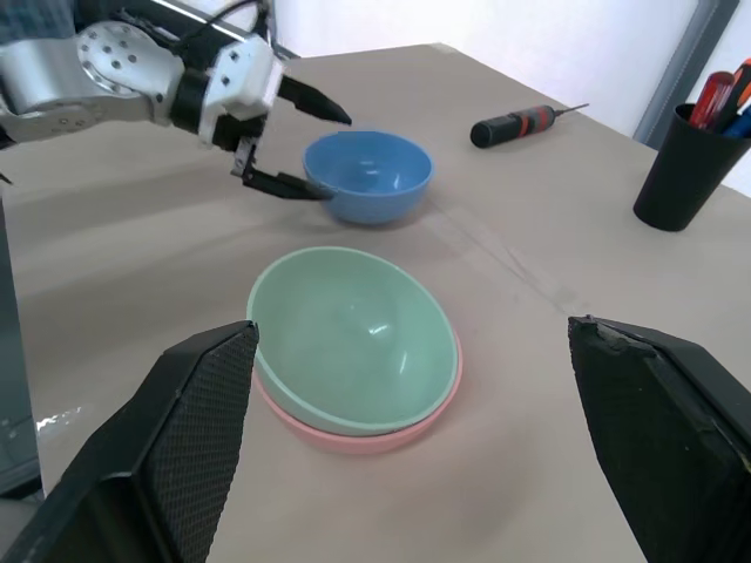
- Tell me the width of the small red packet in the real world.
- I don't see a small red packet.
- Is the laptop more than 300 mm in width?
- I'd need a view that shows the laptop, and this one doesn't.
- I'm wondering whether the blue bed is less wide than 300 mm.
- I can't find the blue bed in this picture.
